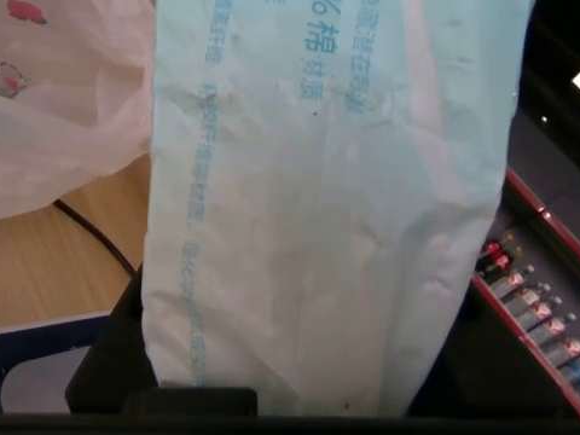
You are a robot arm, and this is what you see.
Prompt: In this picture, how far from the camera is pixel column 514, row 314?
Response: around 174.0 cm

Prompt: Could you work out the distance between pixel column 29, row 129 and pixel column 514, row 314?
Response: around 194.4 cm

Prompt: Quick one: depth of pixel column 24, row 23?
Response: around 32.0 cm

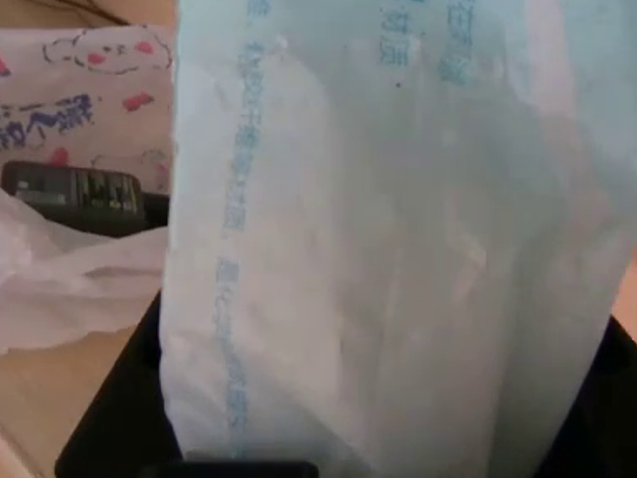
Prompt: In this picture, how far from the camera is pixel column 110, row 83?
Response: around 46.1 cm

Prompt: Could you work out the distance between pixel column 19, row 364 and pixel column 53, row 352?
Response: around 2.0 cm

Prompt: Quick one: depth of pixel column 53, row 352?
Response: around 33.3 cm

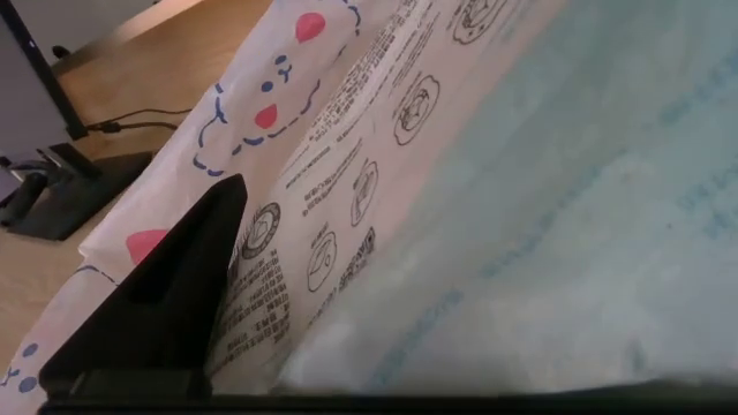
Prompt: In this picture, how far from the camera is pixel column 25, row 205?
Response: around 66.0 cm

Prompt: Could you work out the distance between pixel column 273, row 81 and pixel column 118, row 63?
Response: around 64.2 cm

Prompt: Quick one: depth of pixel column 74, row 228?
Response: around 50.2 cm

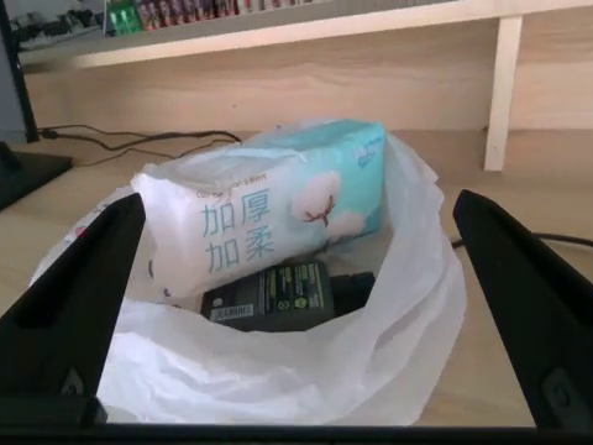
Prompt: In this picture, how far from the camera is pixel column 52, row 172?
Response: around 66.3 cm

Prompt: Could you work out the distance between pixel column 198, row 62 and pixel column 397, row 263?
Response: around 50.6 cm

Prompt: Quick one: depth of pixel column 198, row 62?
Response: around 61.0 cm

